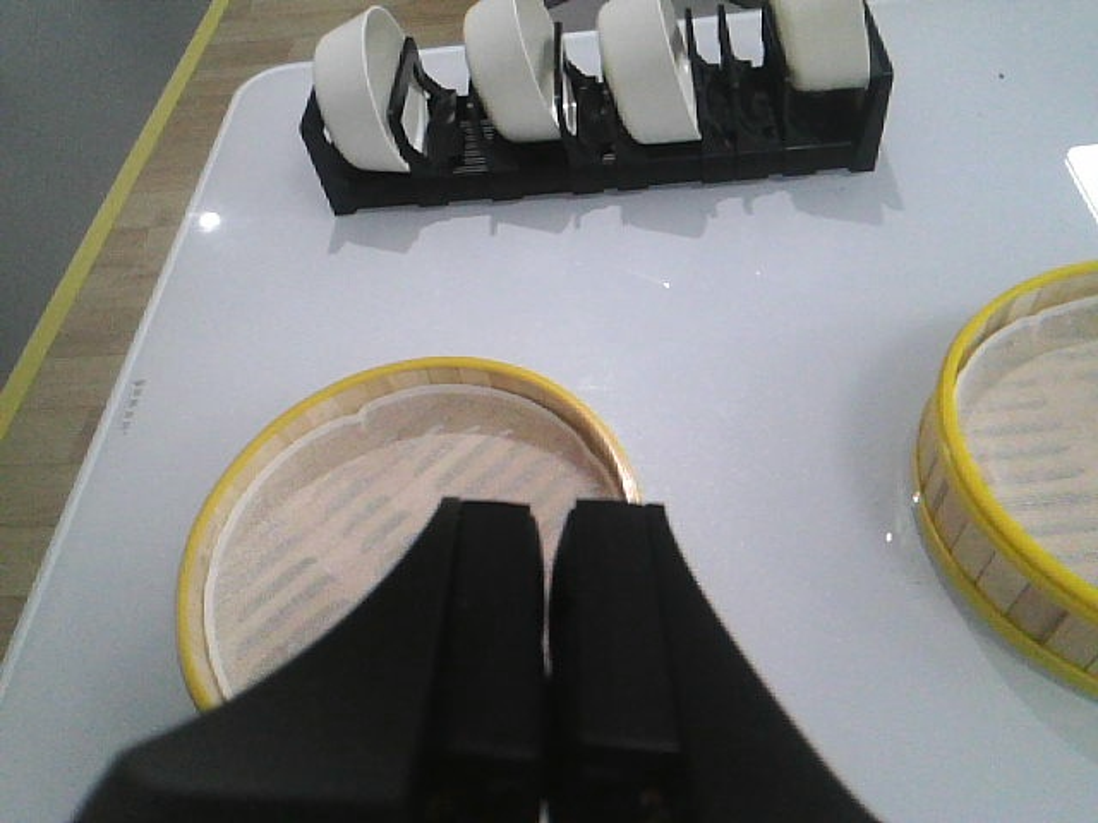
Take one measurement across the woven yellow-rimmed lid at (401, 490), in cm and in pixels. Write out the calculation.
True size ≈ 21.1 cm
Edge pixels: (178, 585), (589, 411)
Size in pixels = √((589 - 178)² + (585 - 411)²) = 446 px
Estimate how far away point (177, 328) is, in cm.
59.4
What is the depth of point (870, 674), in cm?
39.1
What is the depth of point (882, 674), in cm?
39.0
